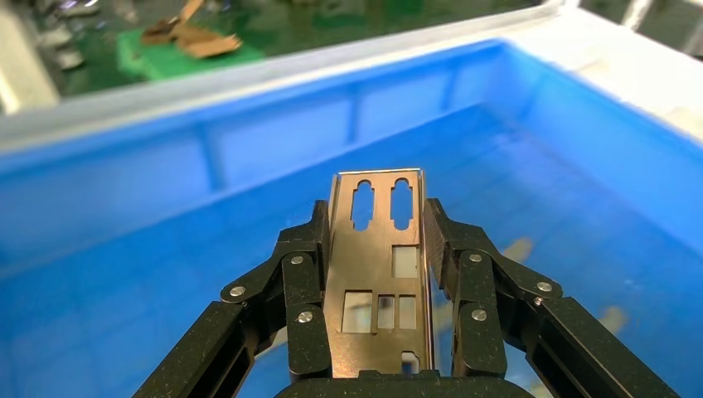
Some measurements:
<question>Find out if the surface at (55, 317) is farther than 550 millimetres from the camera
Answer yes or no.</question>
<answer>no</answer>
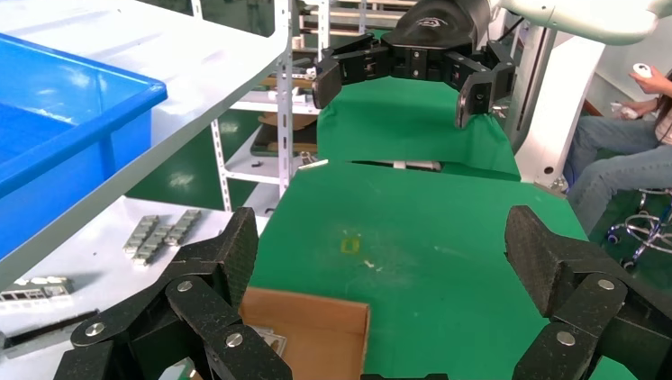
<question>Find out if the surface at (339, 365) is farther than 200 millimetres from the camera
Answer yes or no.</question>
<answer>yes</answer>
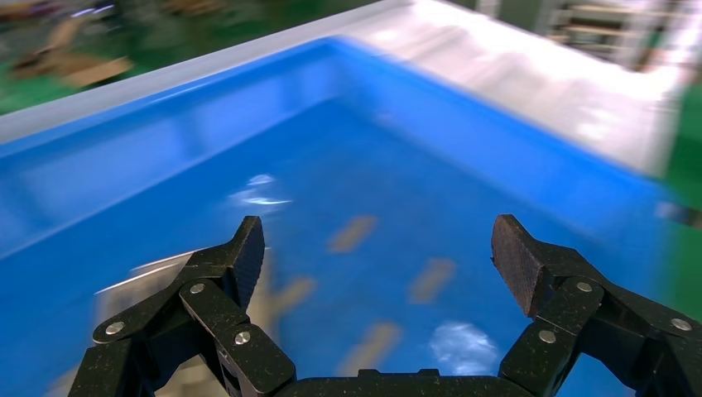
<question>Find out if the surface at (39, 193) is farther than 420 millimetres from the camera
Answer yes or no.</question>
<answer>no</answer>
